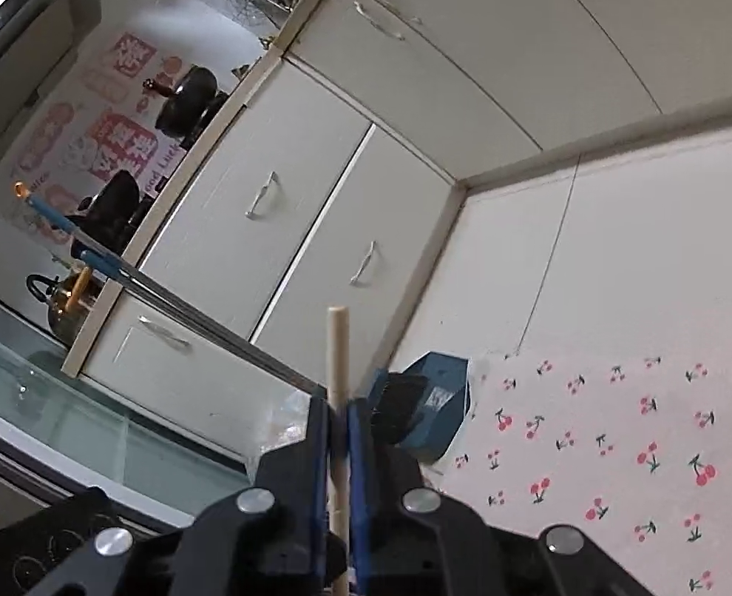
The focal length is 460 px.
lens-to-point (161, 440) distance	101.0 cm
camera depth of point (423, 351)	122.2 cm
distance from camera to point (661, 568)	16.7 cm
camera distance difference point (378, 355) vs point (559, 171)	17.2 cm
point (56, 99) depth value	129.1 cm
